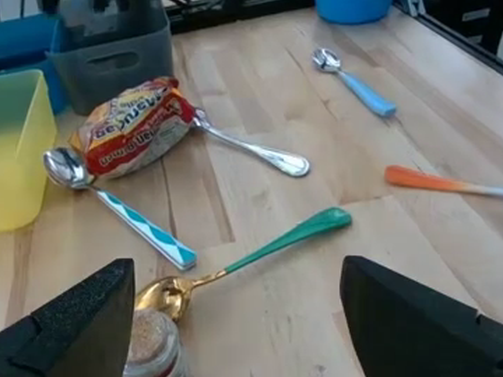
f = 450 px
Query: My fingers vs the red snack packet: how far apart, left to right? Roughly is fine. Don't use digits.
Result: left by seven centimetres
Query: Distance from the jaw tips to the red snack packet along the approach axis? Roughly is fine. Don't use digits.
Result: thirty centimetres
